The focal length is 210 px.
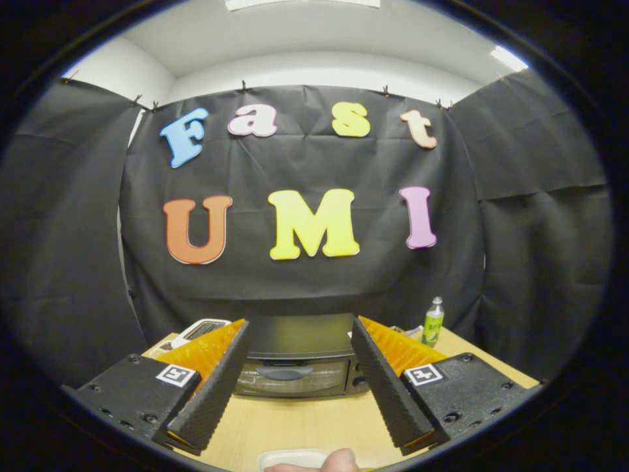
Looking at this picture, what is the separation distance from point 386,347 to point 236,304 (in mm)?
763

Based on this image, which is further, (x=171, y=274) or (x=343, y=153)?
(x=343, y=153)

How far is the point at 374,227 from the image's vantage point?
0.866m

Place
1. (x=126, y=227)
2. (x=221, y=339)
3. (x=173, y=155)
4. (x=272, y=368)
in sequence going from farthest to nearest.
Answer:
(x=173, y=155)
(x=126, y=227)
(x=272, y=368)
(x=221, y=339)

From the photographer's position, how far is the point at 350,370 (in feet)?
1.110

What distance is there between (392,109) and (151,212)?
144.1cm

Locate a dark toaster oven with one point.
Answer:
(297, 367)

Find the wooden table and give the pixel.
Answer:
[304, 423]

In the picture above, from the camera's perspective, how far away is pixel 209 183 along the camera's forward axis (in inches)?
32.35

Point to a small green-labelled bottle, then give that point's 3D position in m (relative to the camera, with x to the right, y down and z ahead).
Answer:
[433,321], at (0.368, 0.292, 0.532)

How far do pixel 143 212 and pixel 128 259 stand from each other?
0.266m

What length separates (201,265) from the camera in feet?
2.481

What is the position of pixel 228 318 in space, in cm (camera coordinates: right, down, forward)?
(-33.4, 37.0, 73.2)

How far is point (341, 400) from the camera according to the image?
347 millimetres

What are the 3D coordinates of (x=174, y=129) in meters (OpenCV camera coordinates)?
(-0.741, -0.678, 0.836)

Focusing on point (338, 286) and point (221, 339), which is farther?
point (338, 286)

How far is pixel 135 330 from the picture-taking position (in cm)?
64.0

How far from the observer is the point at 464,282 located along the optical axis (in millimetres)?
862

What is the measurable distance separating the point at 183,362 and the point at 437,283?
3.367 ft

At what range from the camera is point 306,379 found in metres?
0.342
